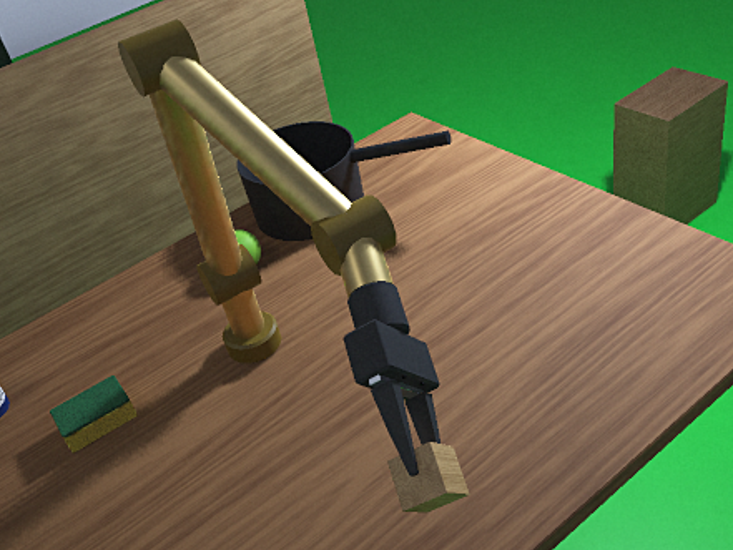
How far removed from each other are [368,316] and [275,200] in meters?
0.59

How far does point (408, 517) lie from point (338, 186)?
0.59 metres

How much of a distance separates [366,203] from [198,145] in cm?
23.0

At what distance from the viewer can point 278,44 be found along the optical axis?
1.78 m

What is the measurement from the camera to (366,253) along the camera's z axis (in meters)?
0.79

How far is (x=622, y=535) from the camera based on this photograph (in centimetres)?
187.3

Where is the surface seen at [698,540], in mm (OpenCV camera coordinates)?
(743, 595, 1830)

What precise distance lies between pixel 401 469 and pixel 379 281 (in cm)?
18.0

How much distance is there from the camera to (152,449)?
1051 millimetres

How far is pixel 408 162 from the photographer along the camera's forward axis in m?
1.49

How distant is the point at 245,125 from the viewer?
2.702ft

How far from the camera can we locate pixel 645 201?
102.75 inches

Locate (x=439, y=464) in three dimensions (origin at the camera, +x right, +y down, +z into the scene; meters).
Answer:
(0.061, 0.159, 0.684)

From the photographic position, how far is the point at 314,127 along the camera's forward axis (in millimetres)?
1437

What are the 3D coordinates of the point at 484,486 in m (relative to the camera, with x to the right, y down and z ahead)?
(0.132, 0.237, 0.915)

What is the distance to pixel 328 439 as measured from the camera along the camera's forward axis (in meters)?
1.01

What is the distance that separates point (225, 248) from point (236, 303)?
9.6 cm
